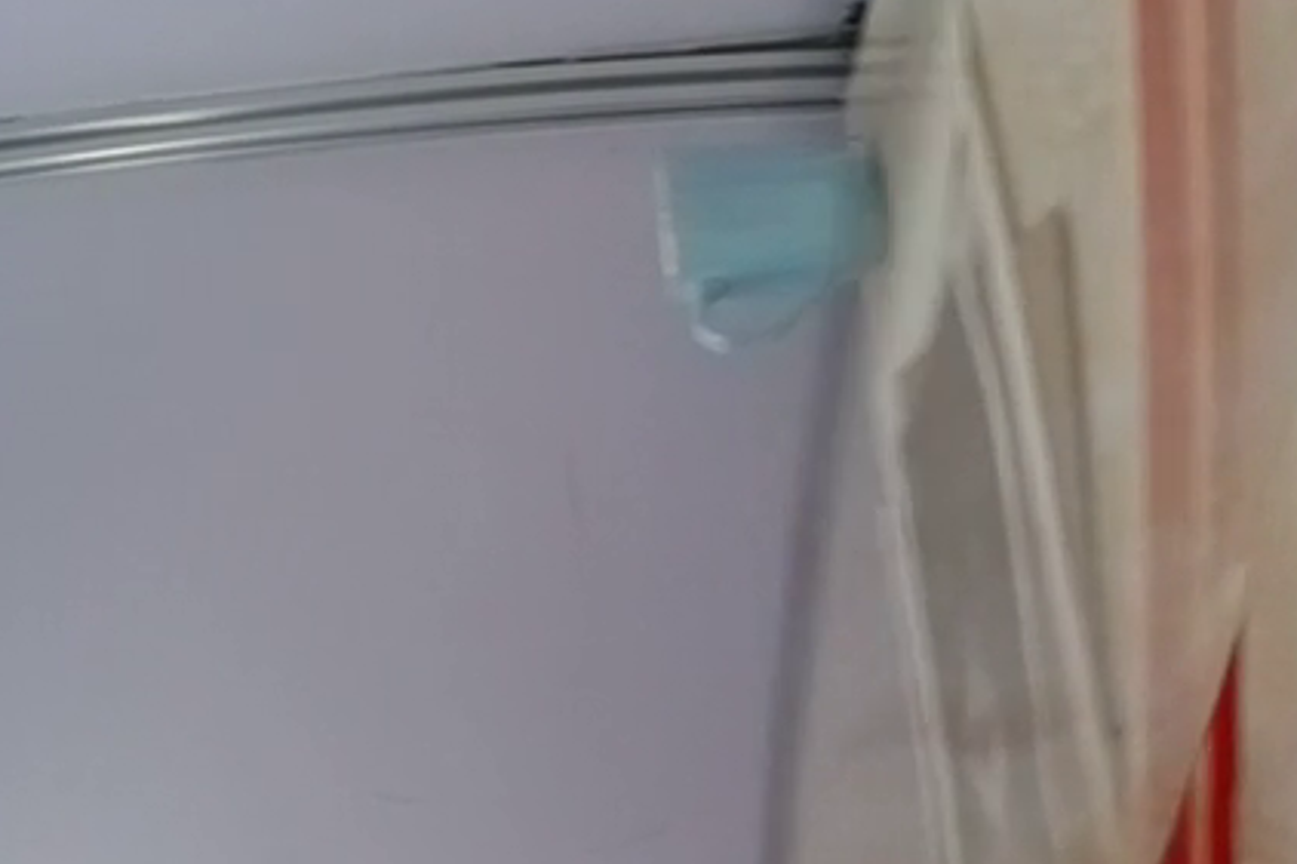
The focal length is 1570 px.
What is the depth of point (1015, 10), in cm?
48.2
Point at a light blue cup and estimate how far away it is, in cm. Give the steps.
Location: (766, 225)
Opposite edges: (772, 149), (772, 336)
Span in pixels = 336 - 149 = 187 px
Physical span ≈ 9.6 cm
Depth = focal length · physical span / span in pixels = 1570 · 9.6 / 187 = 80.6 cm
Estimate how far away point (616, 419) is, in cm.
89.9
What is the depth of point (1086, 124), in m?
0.423
